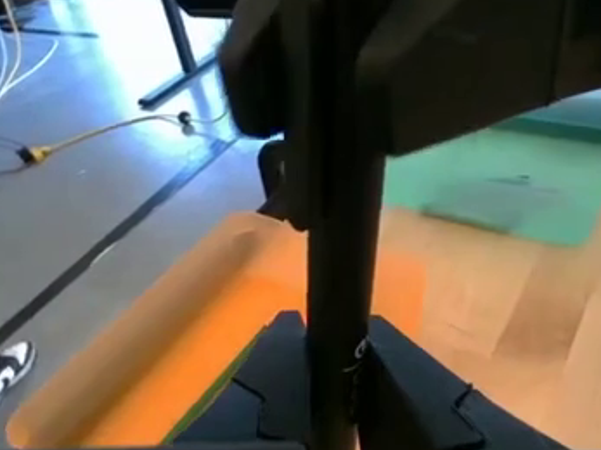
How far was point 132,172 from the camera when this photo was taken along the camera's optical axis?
258.2cm

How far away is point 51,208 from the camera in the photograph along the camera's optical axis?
95.82 inches

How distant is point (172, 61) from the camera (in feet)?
11.71

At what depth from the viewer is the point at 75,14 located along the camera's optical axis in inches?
186.42

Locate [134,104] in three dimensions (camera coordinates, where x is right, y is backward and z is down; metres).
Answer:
(-0.939, -3.166, -0.674)

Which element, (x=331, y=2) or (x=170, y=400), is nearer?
(x=331, y=2)

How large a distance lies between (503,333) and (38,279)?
6.487 feet

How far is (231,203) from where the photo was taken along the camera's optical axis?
2.27 metres

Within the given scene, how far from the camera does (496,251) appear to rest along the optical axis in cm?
50.3

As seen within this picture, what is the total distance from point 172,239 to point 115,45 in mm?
2407

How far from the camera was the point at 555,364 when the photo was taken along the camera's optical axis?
1.325ft

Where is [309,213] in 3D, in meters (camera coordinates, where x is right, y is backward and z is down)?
(0.001, -0.075, -0.001)

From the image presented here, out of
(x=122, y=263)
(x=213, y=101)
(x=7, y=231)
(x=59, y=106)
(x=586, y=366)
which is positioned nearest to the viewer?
(x=586, y=366)

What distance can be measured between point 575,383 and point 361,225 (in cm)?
37.9

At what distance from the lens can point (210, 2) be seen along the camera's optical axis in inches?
6.76

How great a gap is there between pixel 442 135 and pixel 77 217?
8.129 feet

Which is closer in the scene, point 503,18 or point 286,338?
point 503,18

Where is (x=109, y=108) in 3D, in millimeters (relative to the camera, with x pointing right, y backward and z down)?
(-1081, -3178, -658)

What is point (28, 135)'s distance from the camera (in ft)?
9.99

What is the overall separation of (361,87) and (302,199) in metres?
0.02

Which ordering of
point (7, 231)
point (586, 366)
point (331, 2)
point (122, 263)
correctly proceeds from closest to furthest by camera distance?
point (331, 2) → point (586, 366) → point (122, 263) → point (7, 231)

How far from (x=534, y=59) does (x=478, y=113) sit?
0.01 metres

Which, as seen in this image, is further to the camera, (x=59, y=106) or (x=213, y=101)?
(x=59, y=106)
